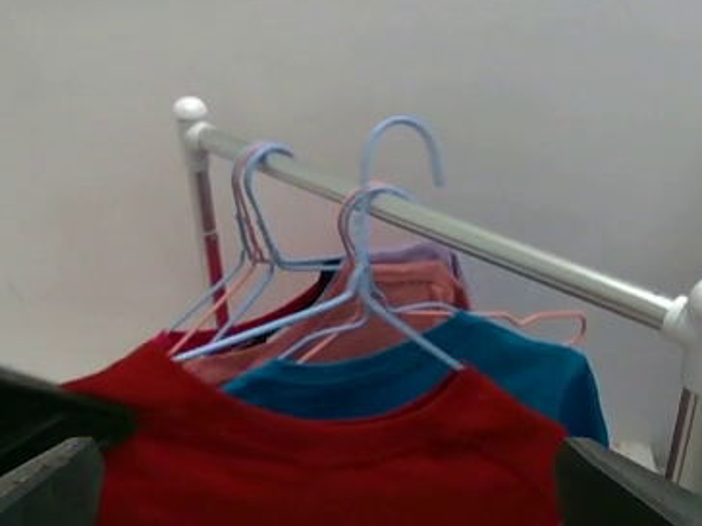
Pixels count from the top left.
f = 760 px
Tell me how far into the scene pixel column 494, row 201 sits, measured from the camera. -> Around 33.1 in
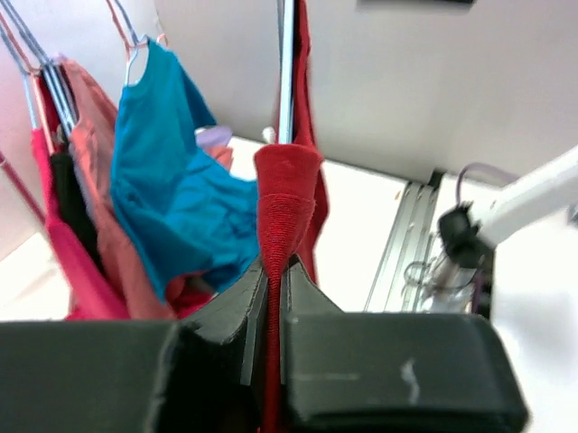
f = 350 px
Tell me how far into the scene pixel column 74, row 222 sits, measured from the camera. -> Around 16.0 in
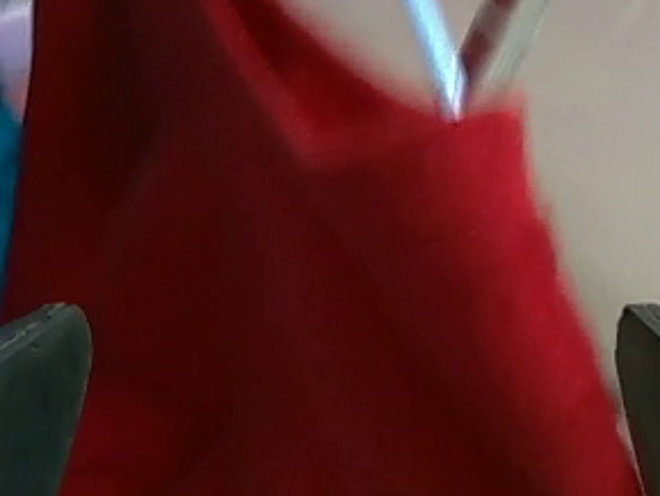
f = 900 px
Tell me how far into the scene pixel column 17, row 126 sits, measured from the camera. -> Around 17.4 in
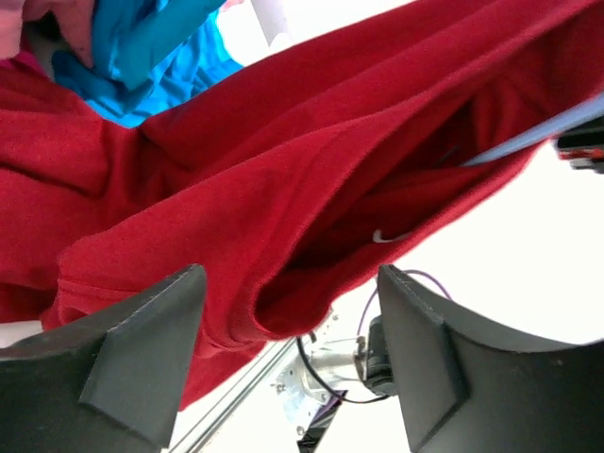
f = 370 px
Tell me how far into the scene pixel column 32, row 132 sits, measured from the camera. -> Around 9.8 in
